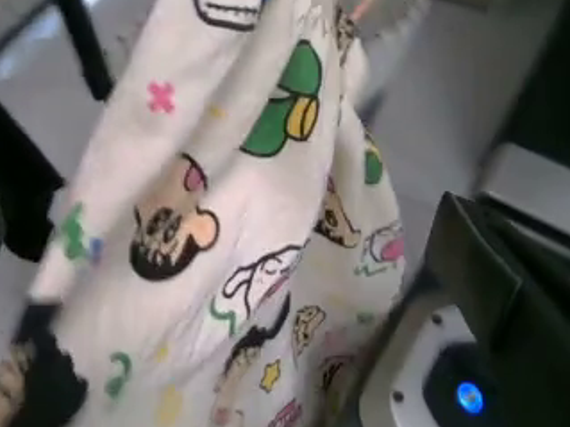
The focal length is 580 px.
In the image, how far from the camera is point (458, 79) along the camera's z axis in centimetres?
150.3

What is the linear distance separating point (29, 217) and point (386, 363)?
1.952ft

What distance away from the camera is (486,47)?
1558 mm

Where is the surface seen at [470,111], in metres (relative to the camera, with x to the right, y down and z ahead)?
(0.422, -0.235, 1.459)

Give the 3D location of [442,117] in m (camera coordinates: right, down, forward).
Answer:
(0.356, -0.223, 1.447)

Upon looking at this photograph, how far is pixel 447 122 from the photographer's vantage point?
1440 mm

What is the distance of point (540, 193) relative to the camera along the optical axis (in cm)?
45.7

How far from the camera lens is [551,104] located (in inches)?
19.64

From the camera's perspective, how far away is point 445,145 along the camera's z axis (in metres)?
1.410

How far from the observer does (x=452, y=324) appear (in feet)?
1.393

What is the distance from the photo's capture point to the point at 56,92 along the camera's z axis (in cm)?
151.2

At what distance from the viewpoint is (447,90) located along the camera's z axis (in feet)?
4.874

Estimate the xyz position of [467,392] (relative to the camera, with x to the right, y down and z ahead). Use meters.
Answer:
(0.118, 0.119, 0.408)
